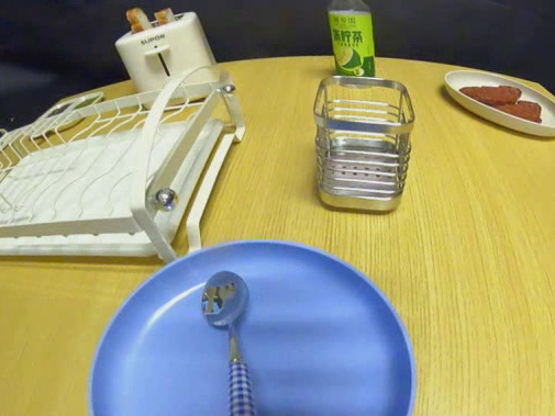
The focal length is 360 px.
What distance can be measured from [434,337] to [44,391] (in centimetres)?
28.6

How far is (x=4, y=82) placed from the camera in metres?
0.751

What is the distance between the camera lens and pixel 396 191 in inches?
10.98

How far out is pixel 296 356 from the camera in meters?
0.187

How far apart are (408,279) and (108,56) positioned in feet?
2.857

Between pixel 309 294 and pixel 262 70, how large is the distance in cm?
54.8

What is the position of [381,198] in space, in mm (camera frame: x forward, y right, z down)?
(280, 82, -12)

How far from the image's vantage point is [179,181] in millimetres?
337

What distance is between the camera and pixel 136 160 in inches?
8.53

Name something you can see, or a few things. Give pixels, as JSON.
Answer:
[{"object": "spoon", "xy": [234, 369]}]

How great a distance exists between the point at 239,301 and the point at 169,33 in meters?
0.449

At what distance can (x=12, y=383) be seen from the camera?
7.91 inches

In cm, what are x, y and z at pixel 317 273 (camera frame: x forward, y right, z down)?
(21.5, 2.4, 4.5)

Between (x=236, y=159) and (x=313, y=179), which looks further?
(x=236, y=159)

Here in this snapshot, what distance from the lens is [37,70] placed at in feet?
2.497

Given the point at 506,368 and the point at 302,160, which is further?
the point at 302,160

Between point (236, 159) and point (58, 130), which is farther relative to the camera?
point (58, 130)

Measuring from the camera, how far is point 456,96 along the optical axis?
17.10 inches
